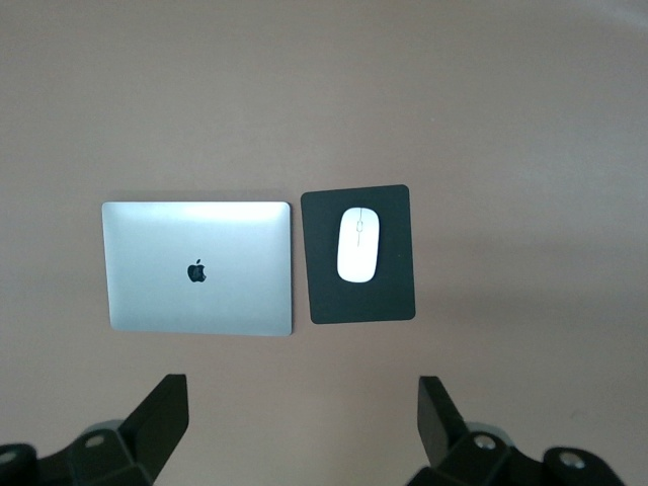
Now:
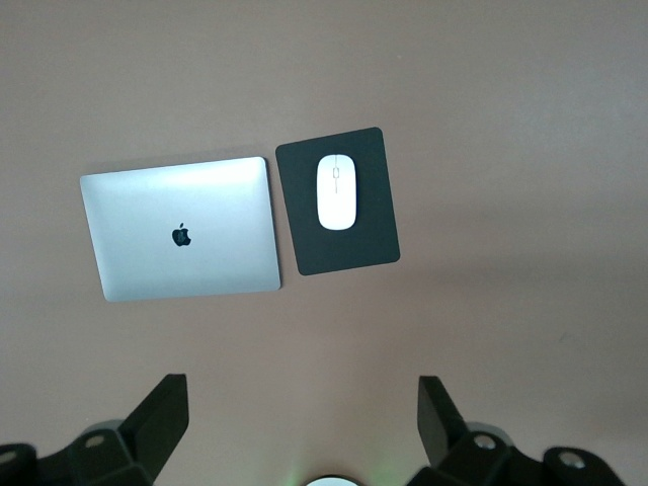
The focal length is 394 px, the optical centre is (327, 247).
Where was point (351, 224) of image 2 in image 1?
[370, 278]
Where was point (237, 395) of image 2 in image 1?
[233, 439]
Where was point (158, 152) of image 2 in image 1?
[184, 186]
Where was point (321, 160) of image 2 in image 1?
[346, 212]
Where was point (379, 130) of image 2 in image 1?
[406, 188]
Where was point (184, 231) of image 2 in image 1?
[200, 267]
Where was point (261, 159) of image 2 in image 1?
[286, 204]
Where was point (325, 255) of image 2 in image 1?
[340, 306]
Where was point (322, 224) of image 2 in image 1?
[340, 275]
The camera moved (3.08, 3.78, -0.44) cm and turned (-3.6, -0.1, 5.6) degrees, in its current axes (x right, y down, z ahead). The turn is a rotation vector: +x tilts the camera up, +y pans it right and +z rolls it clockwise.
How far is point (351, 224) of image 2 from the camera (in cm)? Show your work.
Match in image 1: (370, 278)
Lens distortion: small
Without the rotation = (370, 278) rotated by (3.6, 0.1, -5.6) degrees = (372, 249)
Disparity in y = 249 - 224 = 25 px
Pixels from centre = 249 - 247 = 2 px
Depth = (focal length * move down - pixels from centre * move ahead) / disparity = (394 * 3.78 - 2 * (-0.44)) / 25 = (1489.32 - (-0.88)) / 25 = 1490.2 / 25 = 59.6 cm
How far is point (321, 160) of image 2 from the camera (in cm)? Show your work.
Match in image 1: (346, 212)
Lens distortion: small
Without the rotation = (346, 212) rotated by (3.6, 0.1, -5.6) degrees = (342, 185)
Disparity in y = 185 - 160 = 25 px
Pixels from centre = 185 - 247 = -62 px
Depth = (focal length * move down - pixels from centre * move ahead) / disparity = (394 * 3.78 - (-62) * (-0.44)) / 25 = (1489.32 - 27.28) / 25 = 1462.04 / 25 = 58.5 cm
